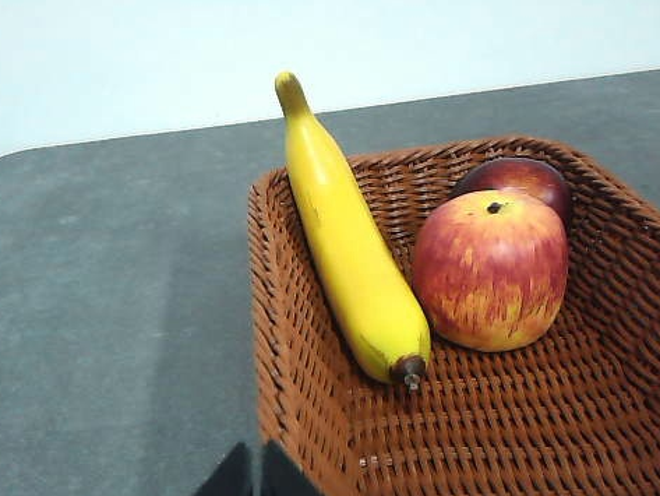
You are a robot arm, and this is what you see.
(1) Let's figure out how wide the yellow banana is.
a) 4 centimeters
b) 14 centimeters
c) 7 centimeters
d) 2 centimeters
Solution: a
(2) Depth to the red-orange apple, please.
a) 28 centimeters
b) 59 centimeters
c) 13 centimeters
Solution: a
(3) Find the distance between the yellow banana and the camera.
a) 68 centimeters
b) 32 centimeters
Solution: b
(4) From this vantage point, how far off is the darker red fruit?
a) 68 centimeters
b) 33 centimeters
Solution: b
